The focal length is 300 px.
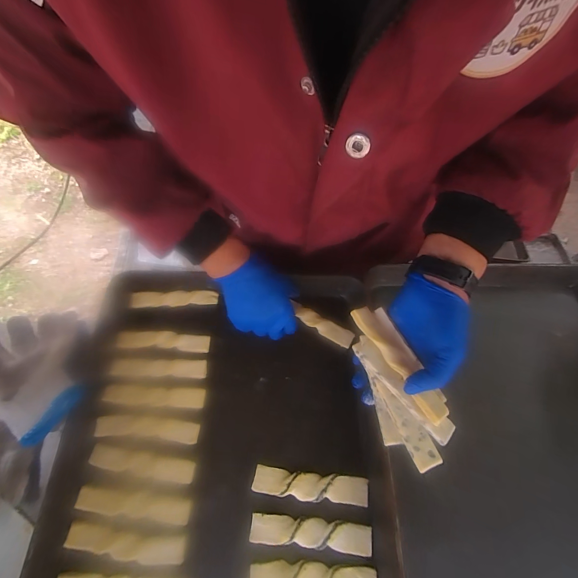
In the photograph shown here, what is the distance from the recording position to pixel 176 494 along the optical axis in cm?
38.4

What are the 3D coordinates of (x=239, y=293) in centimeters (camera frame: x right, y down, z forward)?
(-6.5, 0.6, 39.3)

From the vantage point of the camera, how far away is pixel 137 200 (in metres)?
0.311

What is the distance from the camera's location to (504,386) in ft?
1.579

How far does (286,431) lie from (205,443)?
4.32 inches

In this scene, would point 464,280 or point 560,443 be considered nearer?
point 464,280

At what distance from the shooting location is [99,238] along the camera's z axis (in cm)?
219.5

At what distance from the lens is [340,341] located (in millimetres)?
462

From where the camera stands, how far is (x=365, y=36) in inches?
5.18

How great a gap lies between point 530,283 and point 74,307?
2.314m

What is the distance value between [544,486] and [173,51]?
61.8 centimetres

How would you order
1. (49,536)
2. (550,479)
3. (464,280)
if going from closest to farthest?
(464,280) → (49,536) → (550,479)

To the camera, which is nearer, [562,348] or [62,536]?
[62,536]

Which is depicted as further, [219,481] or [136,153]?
[219,481]

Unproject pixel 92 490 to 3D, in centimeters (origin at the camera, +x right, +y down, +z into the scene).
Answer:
(-24.9, 25.4, 37.9)

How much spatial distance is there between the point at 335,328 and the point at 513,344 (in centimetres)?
29.8

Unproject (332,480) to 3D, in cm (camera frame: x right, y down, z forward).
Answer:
(5.5, 24.0, 38.3)

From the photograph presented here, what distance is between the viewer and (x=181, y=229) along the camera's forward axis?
330mm

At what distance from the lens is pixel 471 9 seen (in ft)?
0.354

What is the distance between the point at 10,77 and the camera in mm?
228

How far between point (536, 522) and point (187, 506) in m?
0.449

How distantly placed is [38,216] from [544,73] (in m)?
2.811

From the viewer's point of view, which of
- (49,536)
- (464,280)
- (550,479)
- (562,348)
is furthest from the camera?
(562,348)
